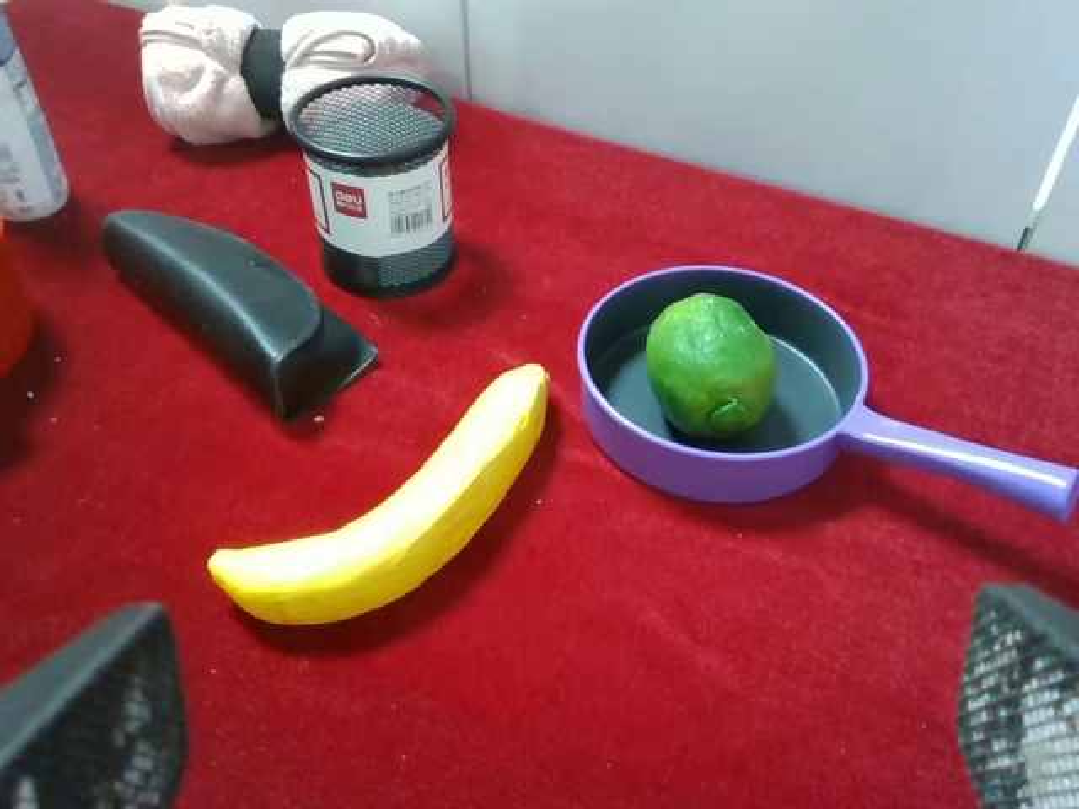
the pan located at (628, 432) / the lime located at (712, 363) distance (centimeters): 5.1
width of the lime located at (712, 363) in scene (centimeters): 6.2
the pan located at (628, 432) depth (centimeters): 48.8
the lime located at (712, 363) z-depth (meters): 0.485
